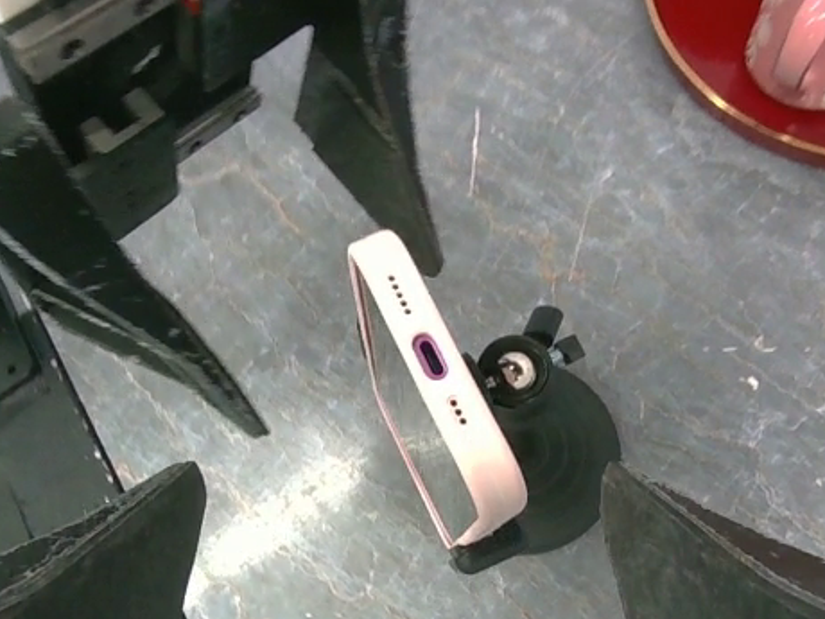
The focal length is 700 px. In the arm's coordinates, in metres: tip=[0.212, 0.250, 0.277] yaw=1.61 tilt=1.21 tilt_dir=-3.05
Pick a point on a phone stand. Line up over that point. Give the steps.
Phone stand: pixel (560, 429)
Going straight down, the gripper lands at: (472, 572)
Gap right in the image ≈ 0.054 m
Gap up in the image ≈ 0.077 m
Image right, in the arm's axes = (cos(yaw), sin(yaw)) = (cos(1.61), sin(1.61)) = (-0.039, 0.999)
Image up, in the arm's axes = (-sin(yaw), cos(yaw)) = (-0.999, -0.039)
Move = gap right × image right + gap up × image up = 0.054 × (-0.039, 0.999) + 0.077 × (-0.999, -0.039) = (-0.079, 0.051) m
Target = tip + move = (0.212, 0.250) + (-0.079, 0.051) = (0.133, 0.301) m
Distance to move = √((-0.079)² + 0.051²) = 0.094 m
Already lined up (within 0.02 m)? 0.094 ≥ 0.02, so no
